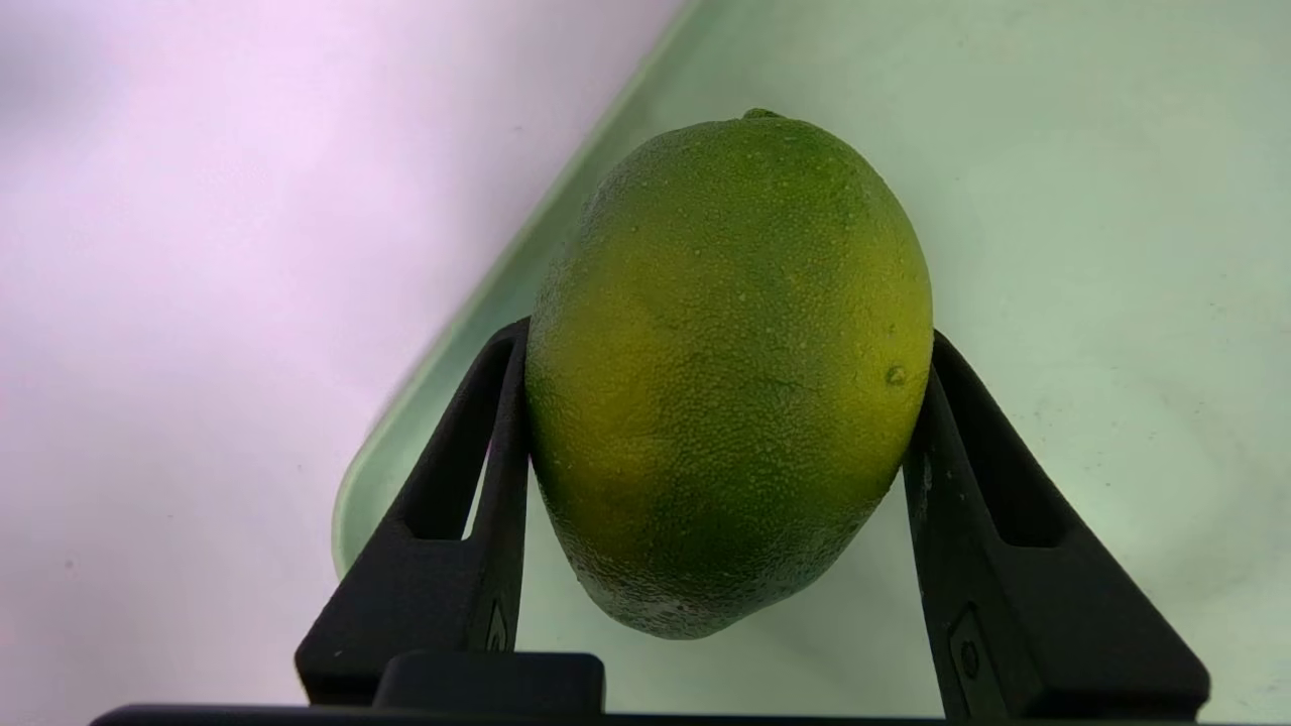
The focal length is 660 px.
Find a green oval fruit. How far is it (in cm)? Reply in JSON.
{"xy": [732, 321], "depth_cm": 8.5}
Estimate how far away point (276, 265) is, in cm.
17.1
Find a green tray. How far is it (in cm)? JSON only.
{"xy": [1069, 127], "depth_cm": 14.3}
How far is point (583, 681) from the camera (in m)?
0.06
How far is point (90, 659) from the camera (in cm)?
18.3
